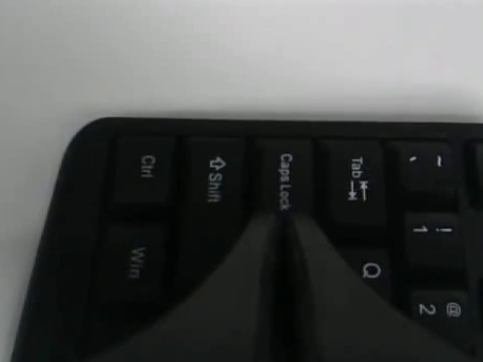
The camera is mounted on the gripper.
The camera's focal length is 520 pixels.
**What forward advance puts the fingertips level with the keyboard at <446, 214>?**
approximately 1.8 cm

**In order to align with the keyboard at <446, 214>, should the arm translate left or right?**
right

